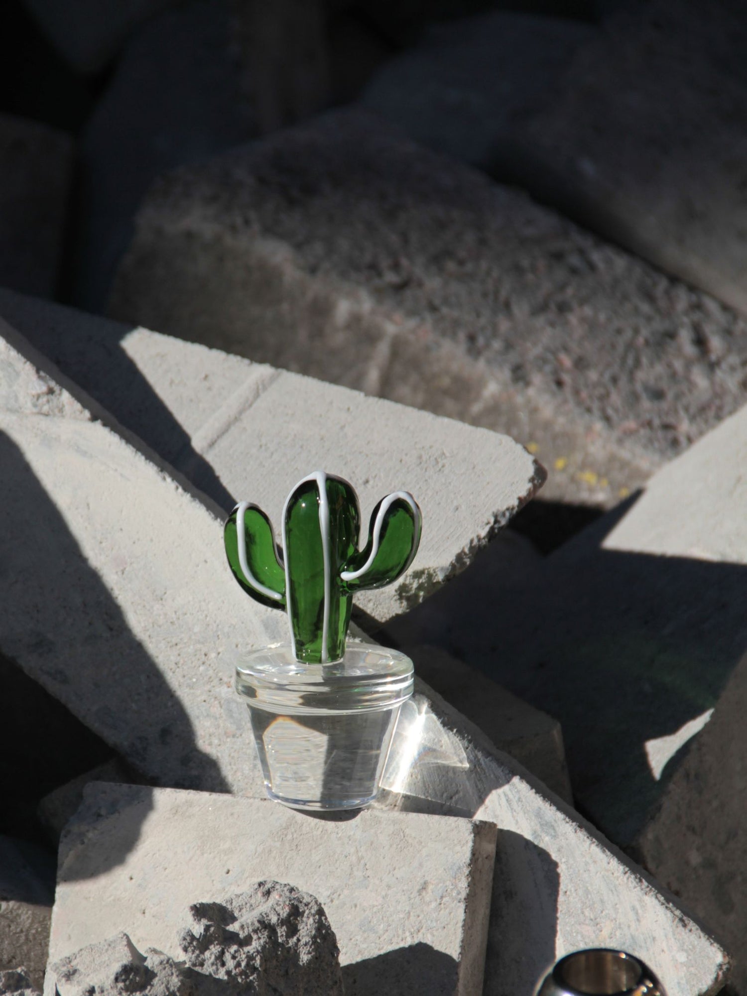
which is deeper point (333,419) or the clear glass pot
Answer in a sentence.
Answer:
Point (333,419) is further away.
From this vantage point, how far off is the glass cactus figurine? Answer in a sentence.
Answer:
I'd estimate 19.5in.
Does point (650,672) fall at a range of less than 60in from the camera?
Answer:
yep
